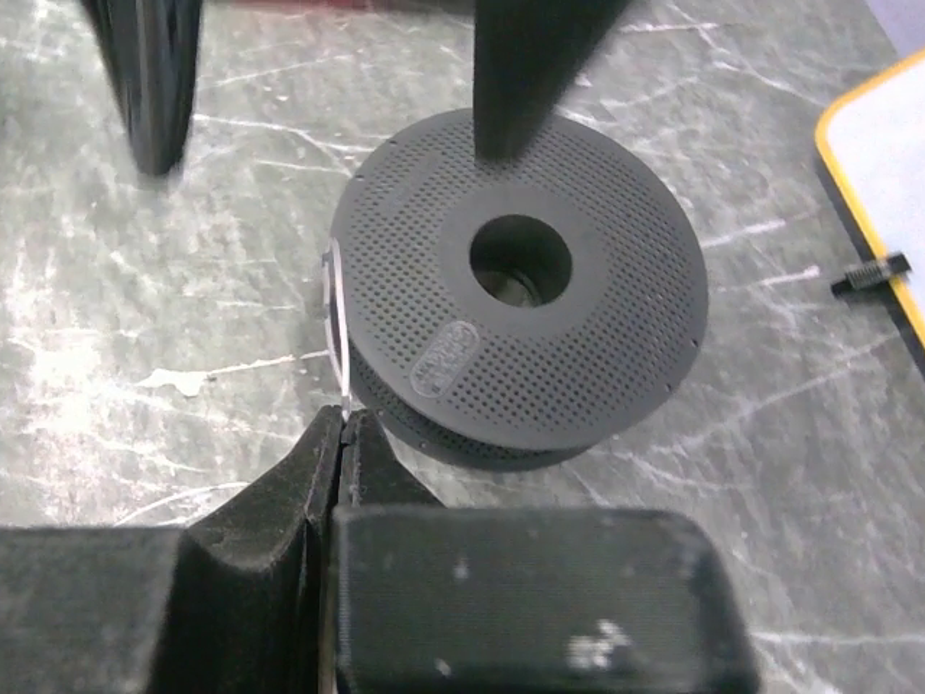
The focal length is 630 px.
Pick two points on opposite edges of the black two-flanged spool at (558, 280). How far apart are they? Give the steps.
Physical size ~ 19.2 cm
Edge pixels: (345, 309), (702, 262)
Size in pixels = sqrt((702 - 345)**2 + (309 - 262)**2) = 360 px
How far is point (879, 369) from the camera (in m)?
0.393
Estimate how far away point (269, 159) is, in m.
0.417
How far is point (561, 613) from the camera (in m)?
0.030
